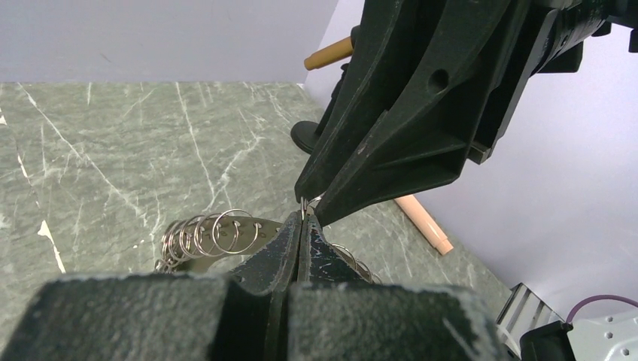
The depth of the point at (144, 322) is 3 cm.
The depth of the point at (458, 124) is 15 cm.
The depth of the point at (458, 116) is 15 cm.
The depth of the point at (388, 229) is 59 cm.
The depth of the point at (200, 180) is 49 cm.
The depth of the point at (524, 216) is 61 cm.
